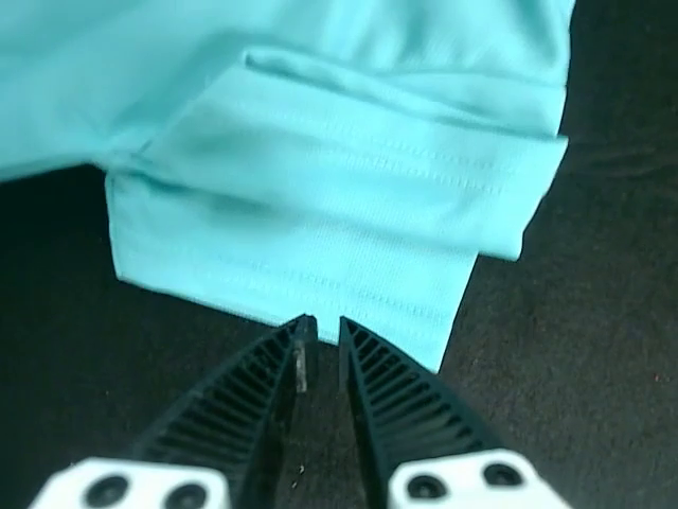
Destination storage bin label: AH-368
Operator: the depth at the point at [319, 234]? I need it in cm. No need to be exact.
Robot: About 16 cm.
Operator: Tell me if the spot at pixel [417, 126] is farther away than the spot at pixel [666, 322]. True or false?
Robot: False.
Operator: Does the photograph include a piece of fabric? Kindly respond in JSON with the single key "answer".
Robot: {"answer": "yes"}
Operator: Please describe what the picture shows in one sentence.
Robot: The picture shows a folded turquoise fabric item with stitched hems lying on a dark surface, with the black ridged fingers of a gripper in the foreground.
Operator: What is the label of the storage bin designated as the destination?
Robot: AH-368
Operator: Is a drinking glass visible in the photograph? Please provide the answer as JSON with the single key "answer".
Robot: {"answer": "no"}
